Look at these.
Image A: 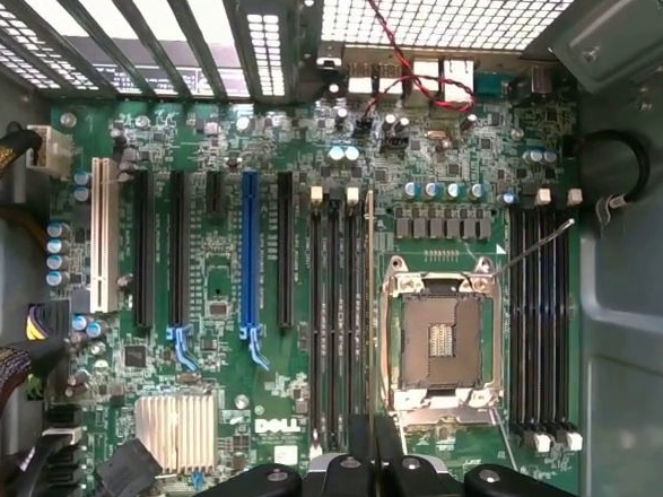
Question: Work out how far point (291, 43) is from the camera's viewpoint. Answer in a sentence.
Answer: Along the camera's viewing axis, point (291, 43) is 7.9 inches out.

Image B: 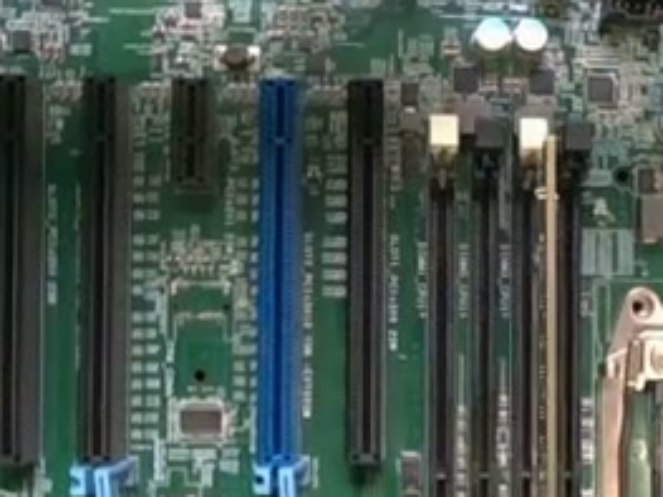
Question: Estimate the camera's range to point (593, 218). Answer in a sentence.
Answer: From where the picture was taken, point (593, 218) is about 9.5 inches away.

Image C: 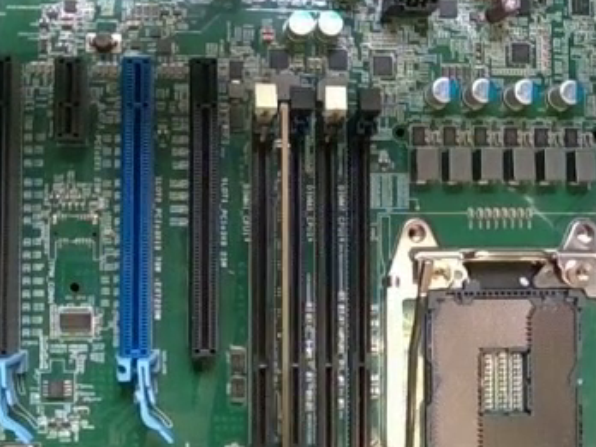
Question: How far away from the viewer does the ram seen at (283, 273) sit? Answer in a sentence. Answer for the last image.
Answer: The range from the camera to the ram seen at (283, 273) is 8.1 inches.

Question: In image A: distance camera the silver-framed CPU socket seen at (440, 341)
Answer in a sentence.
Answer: Looking through the camera, the silver-framed CPU socket seen at (440, 341) is about 10.7 inches away.

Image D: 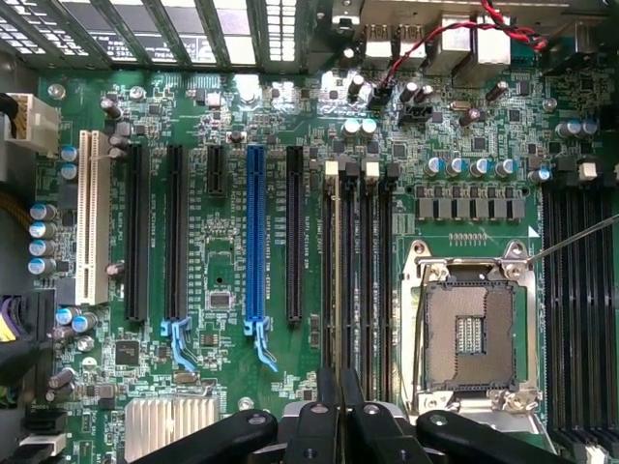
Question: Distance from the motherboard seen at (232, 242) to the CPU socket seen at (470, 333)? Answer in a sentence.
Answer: The distance of the CPU socket seen at (470, 333) from the motherboard seen at (232, 242) is about 5.5 inches.

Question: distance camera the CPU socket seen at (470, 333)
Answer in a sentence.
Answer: The distance from the camera to the CPU socket seen at (470, 333) is 8.2 inches.

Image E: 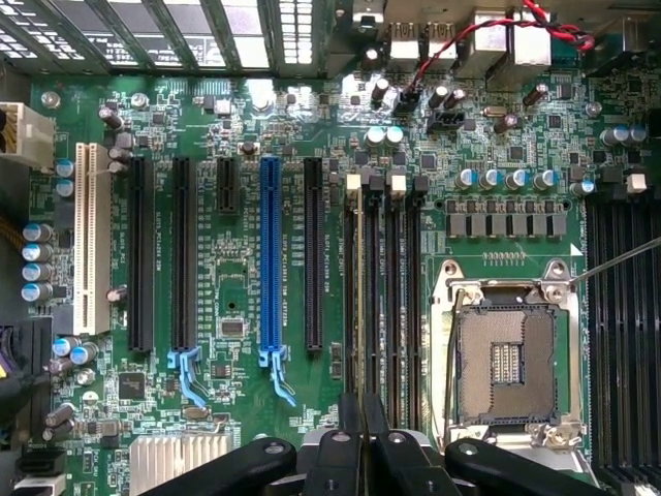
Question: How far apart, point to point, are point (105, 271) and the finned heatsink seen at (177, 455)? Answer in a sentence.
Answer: The estimated distance from the finned heatsink seen at (177, 455) to point (105, 271) is 3.6 inches.

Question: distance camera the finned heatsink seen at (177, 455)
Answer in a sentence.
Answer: The distance between the lens and the finned heatsink seen at (177, 455) is 7.4 inches.

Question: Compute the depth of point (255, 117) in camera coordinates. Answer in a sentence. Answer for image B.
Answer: Along the camera's viewing axis, point (255, 117) is 9.8 inches out.

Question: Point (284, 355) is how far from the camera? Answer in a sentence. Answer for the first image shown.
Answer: The distance between the camera and point (284, 355) comes out to 10.5 inches.

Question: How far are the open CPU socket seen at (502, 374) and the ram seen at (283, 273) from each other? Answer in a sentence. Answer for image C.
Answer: The direct distance between the open CPU socket seen at (502, 374) and the ram seen at (283, 273) works out to 3.1 inches.

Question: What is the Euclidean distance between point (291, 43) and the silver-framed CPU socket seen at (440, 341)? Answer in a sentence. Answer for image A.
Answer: The silver-framed CPU socket seen at (440, 341) lies at a distance from point (291, 43) of about 7.3 inches.

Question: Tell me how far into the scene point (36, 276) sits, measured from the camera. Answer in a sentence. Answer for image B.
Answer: Seen from the camera, point (36, 276) lies at a depth of 9.7 inches.

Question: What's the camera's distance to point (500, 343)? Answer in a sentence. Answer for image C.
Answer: The distance between the camera and point (500, 343) comes out to 8.8 inches.

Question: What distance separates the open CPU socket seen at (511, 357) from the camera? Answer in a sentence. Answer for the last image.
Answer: Along the camera's viewing axis, the open CPU socket seen at (511, 357) is 8.0 inches out.

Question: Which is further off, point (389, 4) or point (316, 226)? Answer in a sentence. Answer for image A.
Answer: Given point (389, 4) and point (316, 226), the farther one from the lens is point (316, 226).

